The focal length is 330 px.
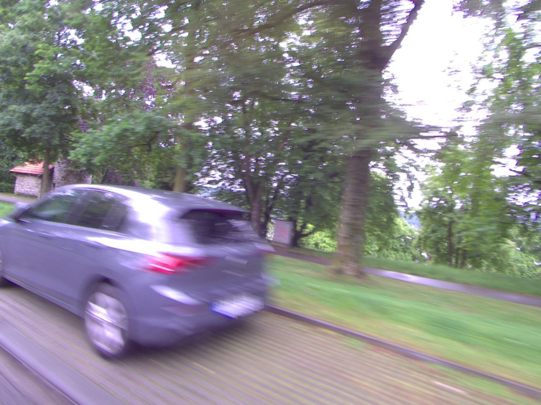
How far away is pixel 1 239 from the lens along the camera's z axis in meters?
4.15

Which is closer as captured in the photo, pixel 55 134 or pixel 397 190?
pixel 55 134

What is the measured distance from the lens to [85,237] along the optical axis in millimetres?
3171

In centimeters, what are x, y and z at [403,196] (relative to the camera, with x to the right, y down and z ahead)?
(807, -34, 1983)

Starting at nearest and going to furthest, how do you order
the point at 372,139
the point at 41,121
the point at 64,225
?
1. the point at 64,225
2. the point at 372,139
3. the point at 41,121

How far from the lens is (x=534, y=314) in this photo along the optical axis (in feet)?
27.0

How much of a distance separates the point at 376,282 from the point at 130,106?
1122 cm

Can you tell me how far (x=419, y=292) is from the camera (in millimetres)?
8865

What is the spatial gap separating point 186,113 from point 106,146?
6.49 metres

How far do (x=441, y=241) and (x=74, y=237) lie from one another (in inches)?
1304

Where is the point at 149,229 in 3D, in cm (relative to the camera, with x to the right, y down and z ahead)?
(-102, 22, 290)

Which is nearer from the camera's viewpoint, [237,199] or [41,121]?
[41,121]

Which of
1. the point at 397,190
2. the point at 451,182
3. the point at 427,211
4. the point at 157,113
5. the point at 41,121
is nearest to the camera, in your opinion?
the point at 157,113

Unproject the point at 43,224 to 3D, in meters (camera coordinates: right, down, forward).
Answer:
(-2.43, 0.23, 3.71)

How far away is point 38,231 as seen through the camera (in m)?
3.68

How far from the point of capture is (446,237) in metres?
29.6

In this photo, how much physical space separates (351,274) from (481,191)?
15.0m

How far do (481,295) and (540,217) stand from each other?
1284 cm

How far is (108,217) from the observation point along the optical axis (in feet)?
10.8

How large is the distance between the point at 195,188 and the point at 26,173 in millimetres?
25651

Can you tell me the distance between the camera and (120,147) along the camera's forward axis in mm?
16855

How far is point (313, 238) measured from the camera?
49.4 meters

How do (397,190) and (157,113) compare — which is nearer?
(157,113)
